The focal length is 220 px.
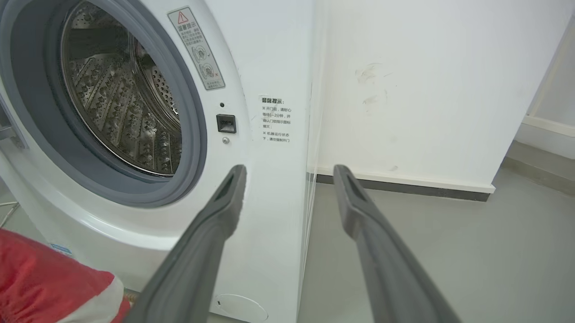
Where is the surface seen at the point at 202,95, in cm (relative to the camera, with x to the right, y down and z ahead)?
(-9.6, -7.4, 25.5)

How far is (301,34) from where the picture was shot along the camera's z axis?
0.188m

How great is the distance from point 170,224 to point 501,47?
0.977 m

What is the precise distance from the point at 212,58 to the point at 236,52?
0.042m

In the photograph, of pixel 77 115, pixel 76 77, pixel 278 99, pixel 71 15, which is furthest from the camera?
pixel 76 77

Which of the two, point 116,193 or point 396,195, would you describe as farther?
point 396,195

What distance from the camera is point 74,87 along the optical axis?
1.374 ft

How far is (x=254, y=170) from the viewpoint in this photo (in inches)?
10.53

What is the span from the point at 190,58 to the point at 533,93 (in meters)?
0.987

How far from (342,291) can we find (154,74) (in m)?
0.830

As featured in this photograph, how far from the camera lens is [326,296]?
1.834 feet

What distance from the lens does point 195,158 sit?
302 mm

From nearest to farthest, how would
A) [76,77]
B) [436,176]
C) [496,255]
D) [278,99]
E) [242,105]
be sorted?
[278,99], [242,105], [76,77], [496,255], [436,176]

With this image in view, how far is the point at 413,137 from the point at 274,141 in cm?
73.8

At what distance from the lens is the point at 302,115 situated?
0.222 m

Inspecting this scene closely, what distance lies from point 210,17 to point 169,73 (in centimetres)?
8.2

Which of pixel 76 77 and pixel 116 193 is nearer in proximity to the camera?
pixel 116 193

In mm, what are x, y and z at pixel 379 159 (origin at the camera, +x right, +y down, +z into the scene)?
(370, 2, 873)

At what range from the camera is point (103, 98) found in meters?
0.578

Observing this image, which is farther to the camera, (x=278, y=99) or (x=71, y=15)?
(x=71, y=15)

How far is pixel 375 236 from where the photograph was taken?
0.074m

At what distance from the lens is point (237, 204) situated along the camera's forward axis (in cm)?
9.3

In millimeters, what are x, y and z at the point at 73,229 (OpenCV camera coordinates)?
(-434, 144, 438)
